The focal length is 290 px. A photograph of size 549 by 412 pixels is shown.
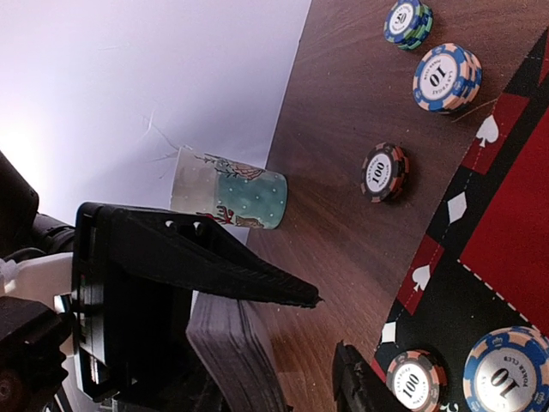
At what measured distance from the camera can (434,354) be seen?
0.120 m

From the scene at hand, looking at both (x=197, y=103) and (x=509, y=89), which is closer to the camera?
(x=509, y=89)

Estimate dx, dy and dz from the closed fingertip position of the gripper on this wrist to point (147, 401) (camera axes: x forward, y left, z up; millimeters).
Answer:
(5, 58, -31)

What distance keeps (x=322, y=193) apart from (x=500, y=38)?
0.201 meters

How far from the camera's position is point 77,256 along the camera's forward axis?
4.11 inches

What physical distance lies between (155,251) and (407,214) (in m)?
0.140

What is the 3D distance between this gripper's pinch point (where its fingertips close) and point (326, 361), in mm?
147

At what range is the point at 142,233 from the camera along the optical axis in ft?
0.325

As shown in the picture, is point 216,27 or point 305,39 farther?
point 216,27

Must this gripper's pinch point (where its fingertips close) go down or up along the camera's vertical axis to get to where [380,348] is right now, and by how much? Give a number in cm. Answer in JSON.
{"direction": "down", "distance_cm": 3.6}

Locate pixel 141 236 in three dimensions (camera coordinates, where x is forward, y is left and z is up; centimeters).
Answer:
(9.9, 5.1, -1.2)

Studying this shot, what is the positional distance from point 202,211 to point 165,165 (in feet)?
0.765

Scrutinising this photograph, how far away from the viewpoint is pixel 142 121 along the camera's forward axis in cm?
46.1

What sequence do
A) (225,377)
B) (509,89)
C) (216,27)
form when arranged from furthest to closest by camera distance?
1. (216,27)
2. (509,89)
3. (225,377)

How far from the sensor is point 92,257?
0.106m

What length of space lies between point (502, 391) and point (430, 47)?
19.4 cm

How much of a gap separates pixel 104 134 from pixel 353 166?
17.51 inches

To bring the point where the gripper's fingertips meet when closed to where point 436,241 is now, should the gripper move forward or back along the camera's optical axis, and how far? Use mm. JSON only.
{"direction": "forward", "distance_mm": 45}

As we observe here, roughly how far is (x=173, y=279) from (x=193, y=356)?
0.239 feet

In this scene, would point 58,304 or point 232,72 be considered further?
point 232,72

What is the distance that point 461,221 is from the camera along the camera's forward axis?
0.123m

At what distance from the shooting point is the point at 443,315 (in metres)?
0.122

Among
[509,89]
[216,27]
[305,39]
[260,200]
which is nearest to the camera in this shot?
[509,89]

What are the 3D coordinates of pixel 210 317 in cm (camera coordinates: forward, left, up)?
(8.1, 2.0, -3.4)

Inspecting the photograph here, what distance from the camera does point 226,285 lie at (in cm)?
9.8

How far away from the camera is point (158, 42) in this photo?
410 mm

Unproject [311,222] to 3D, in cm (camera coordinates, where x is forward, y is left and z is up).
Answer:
(28.6, -3.3, -1.9)
